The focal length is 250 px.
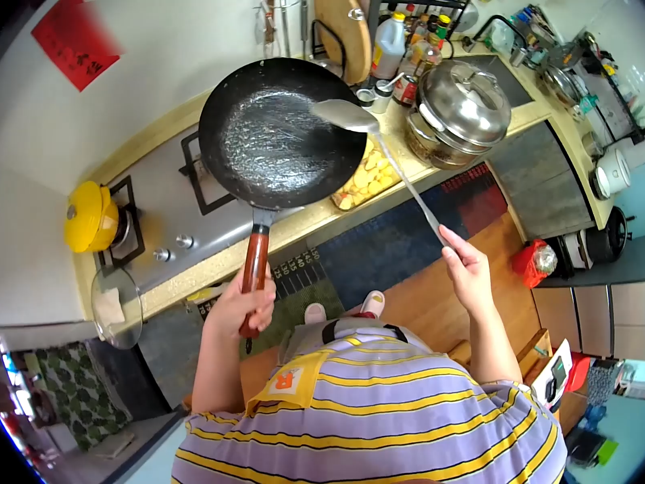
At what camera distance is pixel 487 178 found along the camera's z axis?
1610 mm

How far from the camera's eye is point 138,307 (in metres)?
0.587

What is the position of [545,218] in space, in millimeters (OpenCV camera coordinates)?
(1537, -141, 1204)

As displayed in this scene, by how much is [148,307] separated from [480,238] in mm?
2163

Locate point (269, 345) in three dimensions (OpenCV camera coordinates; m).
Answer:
(-0.321, 0.627, 1.393)

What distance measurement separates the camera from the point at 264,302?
32.6 centimetres

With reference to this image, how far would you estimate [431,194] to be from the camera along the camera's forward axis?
5.367 ft

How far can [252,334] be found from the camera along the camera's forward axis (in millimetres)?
328

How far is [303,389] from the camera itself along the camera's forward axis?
255mm

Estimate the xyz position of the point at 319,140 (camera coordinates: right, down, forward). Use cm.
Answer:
(-0.7, -19.5, 45.1)

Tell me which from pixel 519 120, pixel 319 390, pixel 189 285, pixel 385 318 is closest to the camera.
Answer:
pixel 319 390

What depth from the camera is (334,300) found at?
1443 mm

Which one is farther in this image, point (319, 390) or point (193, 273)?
point (193, 273)

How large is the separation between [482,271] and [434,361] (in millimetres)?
151

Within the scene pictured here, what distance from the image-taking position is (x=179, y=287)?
622 millimetres

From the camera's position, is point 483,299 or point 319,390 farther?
point 483,299

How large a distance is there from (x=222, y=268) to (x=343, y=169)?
16.75 inches

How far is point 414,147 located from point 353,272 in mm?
935

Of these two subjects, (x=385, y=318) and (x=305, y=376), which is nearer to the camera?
(x=305, y=376)

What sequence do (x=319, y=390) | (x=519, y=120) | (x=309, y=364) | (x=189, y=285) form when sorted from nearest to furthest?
(x=319, y=390) < (x=309, y=364) < (x=189, y=285) < (x=519, y=120)

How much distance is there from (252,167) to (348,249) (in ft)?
3.775

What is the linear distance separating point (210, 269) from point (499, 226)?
204.9 centimetres

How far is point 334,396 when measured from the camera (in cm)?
24.3
